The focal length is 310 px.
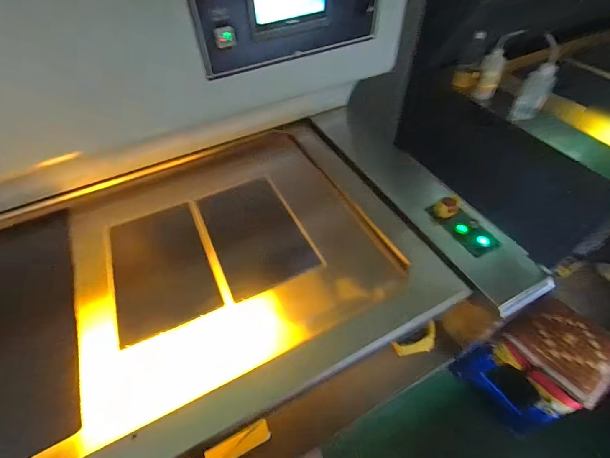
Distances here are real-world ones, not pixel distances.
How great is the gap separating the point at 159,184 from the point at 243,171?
0.269 metres

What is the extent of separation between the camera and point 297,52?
2.476ft

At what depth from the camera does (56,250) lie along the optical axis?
40.98 inches

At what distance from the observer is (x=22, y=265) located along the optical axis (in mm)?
977

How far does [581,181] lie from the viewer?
0.977m

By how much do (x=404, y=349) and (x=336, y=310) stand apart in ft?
0.749

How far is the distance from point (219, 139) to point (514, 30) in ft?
3.447

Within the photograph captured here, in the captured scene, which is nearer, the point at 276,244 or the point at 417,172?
the point at 276,244

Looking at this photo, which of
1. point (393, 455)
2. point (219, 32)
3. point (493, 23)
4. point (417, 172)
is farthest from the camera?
point (417, 172)

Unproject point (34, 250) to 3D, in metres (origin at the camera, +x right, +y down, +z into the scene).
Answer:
(-0.879, 0.070, 1.006)

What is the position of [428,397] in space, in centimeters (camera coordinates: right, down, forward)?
(35.8, 49.1, 90.9)

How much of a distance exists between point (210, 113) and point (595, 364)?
5.218 feet

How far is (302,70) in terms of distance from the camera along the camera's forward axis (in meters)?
0.971

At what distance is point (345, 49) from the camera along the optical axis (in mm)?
932

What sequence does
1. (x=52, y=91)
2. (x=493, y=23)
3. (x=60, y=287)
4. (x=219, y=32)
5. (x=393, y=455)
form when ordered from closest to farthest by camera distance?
(x=219, y=32) < (x=52, y=91) < (x=393, y=455) < (x=60, y=287) < (x=493, y=23)

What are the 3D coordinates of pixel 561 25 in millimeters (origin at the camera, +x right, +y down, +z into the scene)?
(870, -691, 1072)

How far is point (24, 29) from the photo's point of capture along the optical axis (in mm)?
695

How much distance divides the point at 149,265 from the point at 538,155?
4.357 ft

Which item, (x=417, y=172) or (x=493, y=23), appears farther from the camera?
(x=417, y=172)

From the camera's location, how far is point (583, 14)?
42.32 inches

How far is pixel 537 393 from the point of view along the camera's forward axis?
122.1 centimetres

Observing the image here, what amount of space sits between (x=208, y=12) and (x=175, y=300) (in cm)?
74.4
